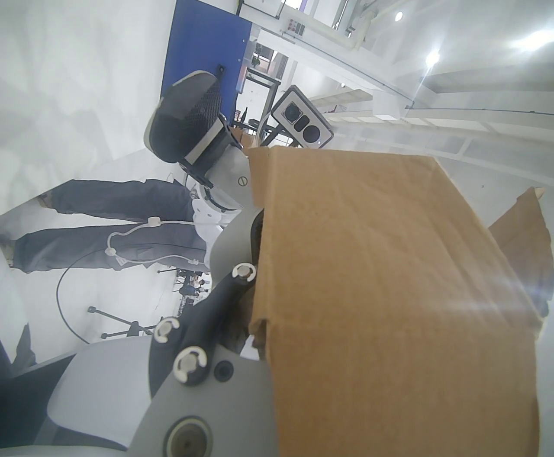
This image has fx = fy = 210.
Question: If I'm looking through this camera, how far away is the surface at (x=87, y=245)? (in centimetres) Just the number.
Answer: 83.6

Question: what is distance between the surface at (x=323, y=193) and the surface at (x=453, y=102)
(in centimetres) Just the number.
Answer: 593.3

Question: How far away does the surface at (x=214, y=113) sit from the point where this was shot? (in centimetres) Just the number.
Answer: 13.7

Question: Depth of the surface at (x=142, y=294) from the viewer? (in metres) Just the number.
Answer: 2.986

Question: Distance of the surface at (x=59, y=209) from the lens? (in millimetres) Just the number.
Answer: 933

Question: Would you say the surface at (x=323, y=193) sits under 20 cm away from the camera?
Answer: yes

